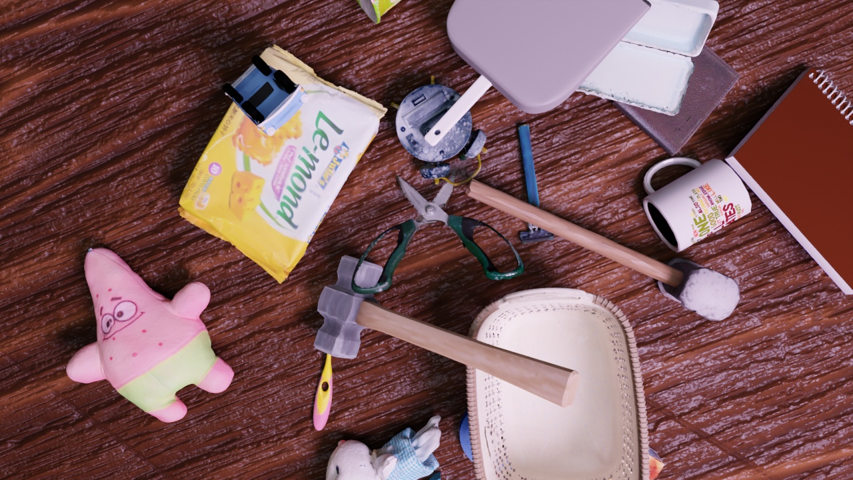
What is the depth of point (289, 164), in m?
0.693
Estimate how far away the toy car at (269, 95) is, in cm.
62.4
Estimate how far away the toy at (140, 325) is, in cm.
74.8
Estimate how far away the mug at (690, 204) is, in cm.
71.8
